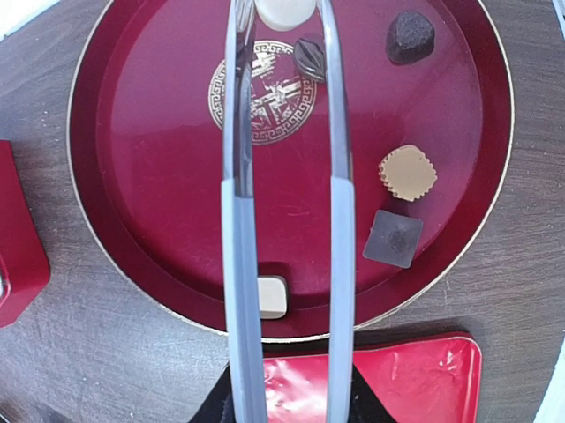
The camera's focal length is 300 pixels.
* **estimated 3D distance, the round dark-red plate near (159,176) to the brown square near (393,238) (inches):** 6.2
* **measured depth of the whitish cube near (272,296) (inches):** 6.9
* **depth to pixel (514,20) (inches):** 5.6
